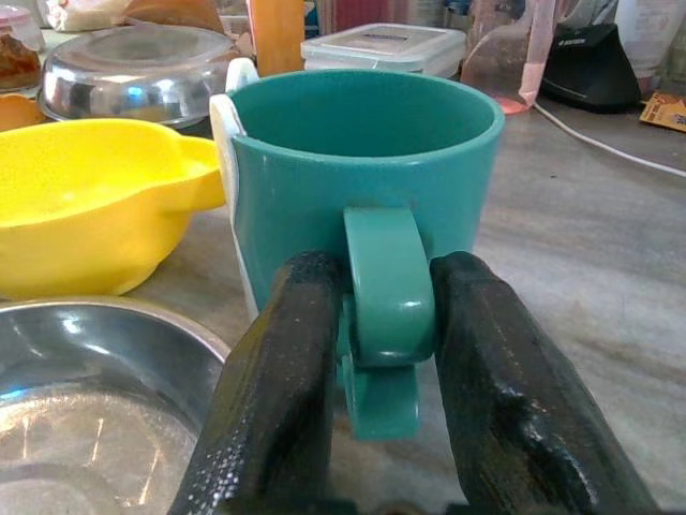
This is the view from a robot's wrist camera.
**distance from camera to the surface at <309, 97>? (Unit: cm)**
Approximately 15.9 cm.

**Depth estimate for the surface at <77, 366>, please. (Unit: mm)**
Approximately 139 mm.

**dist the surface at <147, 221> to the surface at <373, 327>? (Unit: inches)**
Approximately 4.7 in.

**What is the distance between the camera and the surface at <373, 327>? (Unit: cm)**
Approximately 7.8 cm.

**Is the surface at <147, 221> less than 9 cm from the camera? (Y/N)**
N.

